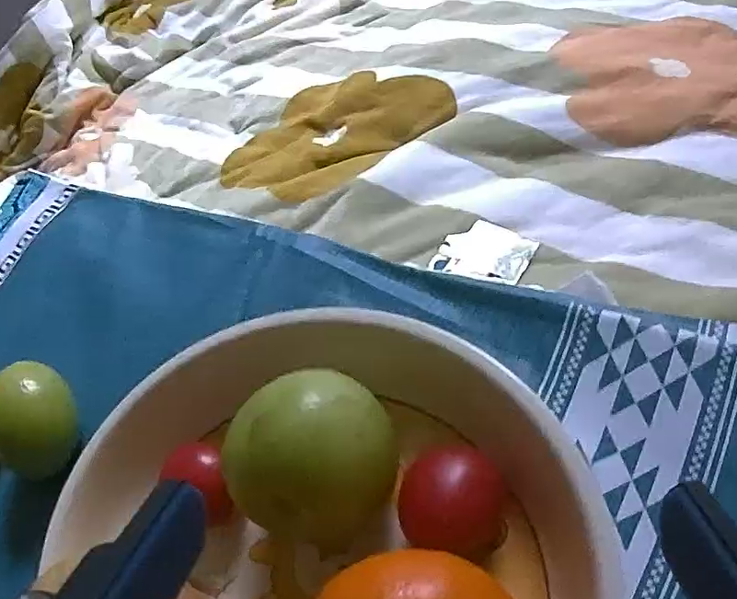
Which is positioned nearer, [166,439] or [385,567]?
[385,567]

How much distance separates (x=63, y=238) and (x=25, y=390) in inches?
7.30

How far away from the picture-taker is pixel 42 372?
23.1 centimetres

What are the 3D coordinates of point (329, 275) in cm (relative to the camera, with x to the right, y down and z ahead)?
(-1.8, -1.1, 25.5)

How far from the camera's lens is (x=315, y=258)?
0.265m

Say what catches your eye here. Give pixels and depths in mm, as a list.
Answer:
- green apple (310, 455): 147 mm
- cream bowl (538, 453): 148 mm
- flowered quilt (517, 143): 548 mm

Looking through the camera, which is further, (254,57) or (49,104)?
(49,104)

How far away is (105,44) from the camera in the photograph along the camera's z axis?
103.2 cm

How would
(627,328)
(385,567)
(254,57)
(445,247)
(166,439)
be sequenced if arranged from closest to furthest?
1. (385,567)
2. (627,328)
3. (166,439)
4. (445,247)
5. (254,57)

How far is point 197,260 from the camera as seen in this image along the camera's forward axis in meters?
0.295

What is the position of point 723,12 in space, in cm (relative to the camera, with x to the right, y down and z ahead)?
(45.3, -38.9, 56.5)

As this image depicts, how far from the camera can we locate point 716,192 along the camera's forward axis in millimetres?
434

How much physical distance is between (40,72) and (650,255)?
44.61 inches

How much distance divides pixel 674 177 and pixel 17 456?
1.775 feet

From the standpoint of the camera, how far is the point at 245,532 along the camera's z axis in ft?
0.616

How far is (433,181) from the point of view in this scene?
541mm

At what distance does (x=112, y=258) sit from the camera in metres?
0.328

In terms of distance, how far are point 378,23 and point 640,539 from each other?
2.779ft
